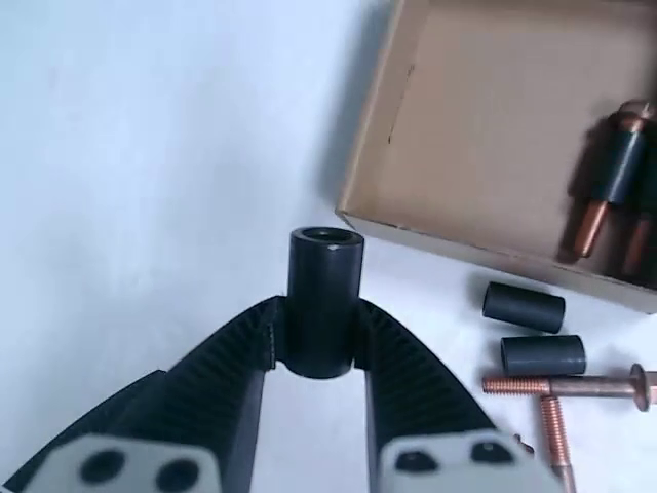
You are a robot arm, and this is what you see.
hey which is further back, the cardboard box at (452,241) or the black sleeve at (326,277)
The cardboard box
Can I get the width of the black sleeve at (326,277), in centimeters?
1.9 cm
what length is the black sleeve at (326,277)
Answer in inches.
1.6 in
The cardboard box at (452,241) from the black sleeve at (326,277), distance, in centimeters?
9.1 cm
